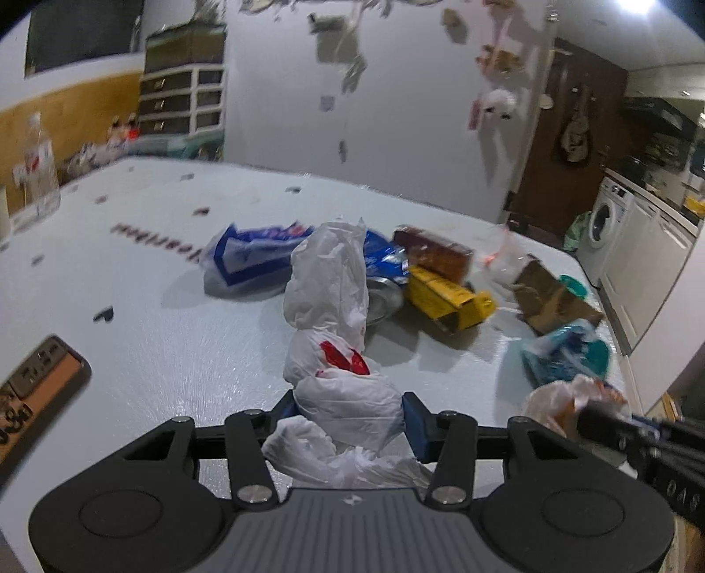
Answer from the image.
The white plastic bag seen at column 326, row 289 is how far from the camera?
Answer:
0.150 metres
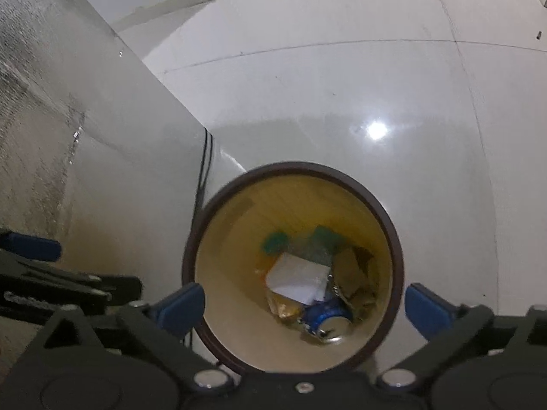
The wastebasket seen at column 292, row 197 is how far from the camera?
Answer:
0.422 metres
